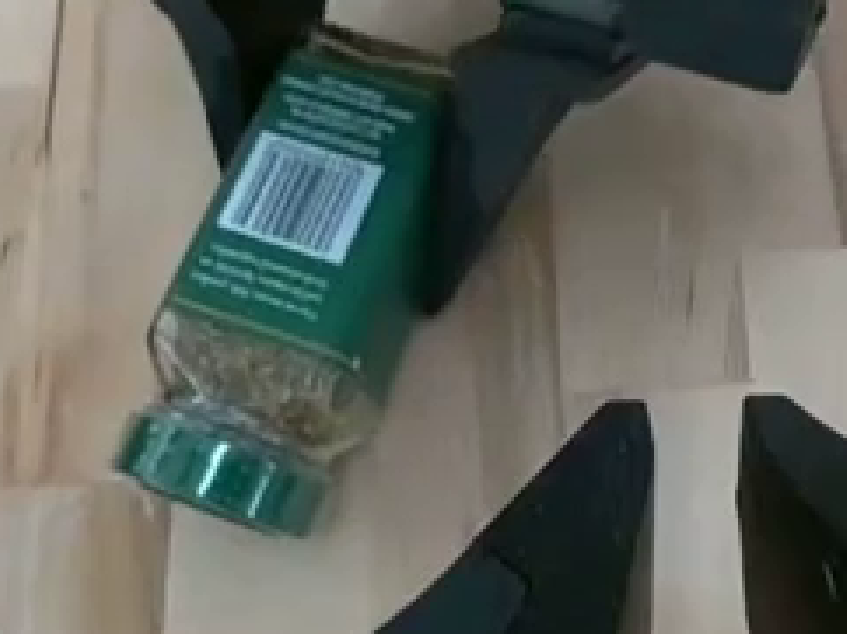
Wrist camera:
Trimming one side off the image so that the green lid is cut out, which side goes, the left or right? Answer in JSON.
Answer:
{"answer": "left"}
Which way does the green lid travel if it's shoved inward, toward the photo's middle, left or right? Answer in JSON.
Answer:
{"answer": "right"}
